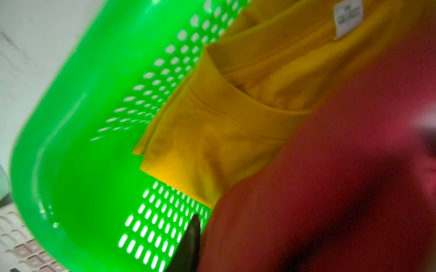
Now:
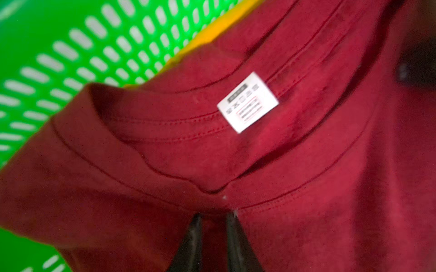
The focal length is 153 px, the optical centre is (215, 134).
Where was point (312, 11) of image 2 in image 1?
out of view
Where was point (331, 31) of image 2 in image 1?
out of view
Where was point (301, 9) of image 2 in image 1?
out of view
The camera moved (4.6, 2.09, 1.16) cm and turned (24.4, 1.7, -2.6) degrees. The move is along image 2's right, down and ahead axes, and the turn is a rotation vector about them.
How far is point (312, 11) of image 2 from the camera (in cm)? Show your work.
In image 1: out of view, so can't triangulate
Depth by eye ≈ 8.6 cm
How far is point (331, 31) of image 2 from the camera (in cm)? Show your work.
In image 1: out of view, so can't triangulate
Depth by eye ≈ 8.6 cm
